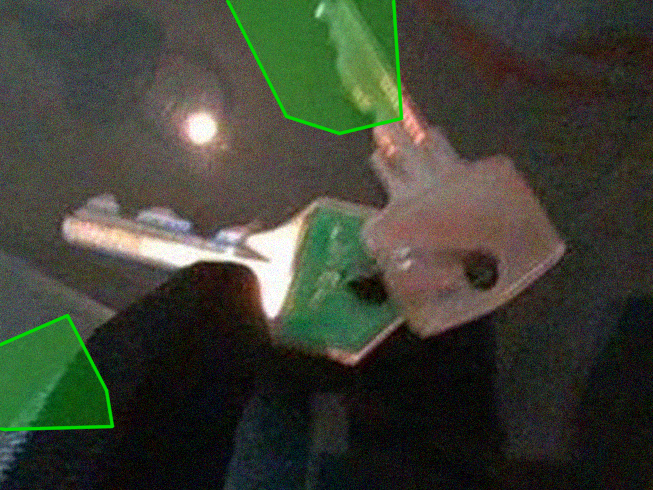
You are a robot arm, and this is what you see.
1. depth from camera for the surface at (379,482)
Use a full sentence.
Along the camera's viewing axis, the surface at (379,482) is 115 mm out.
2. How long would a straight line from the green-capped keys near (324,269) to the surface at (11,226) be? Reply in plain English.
Straight-line distance, the green-capped keys near (324,269) to the surface at (11,226): 46 mm.
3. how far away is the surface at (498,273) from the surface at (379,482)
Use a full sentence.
In the real scene, the surface at (379,482) and the surface at (498,273) are separated by 32 mm, point to point.
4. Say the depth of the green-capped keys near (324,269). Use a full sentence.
The estimated depth of the green-capped keys near (324,269) from the camera is 116 mm.
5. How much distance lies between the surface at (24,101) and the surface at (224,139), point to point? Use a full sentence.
The surface at (24,101) and the surface at (224,139) sit about 31 mm from each other.
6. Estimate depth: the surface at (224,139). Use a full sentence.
The surface at (224,139) appears at a camera distance of 124 mm.
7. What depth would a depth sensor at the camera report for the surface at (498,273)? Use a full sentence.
The distance from the camera to the surface at (498,273) is 112 mm.
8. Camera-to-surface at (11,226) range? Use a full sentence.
Along the camera's viewing axis, the surface at (11,226) is 128 mm out.
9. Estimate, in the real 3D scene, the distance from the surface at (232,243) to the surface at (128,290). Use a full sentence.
The straight-line distance between the surface at (232,243) and the surface at (128,290) is 16 mm.
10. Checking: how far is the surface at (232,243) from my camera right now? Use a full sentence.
Along the camera's viewing axis, the surface at (232,243) is 119 mm out.
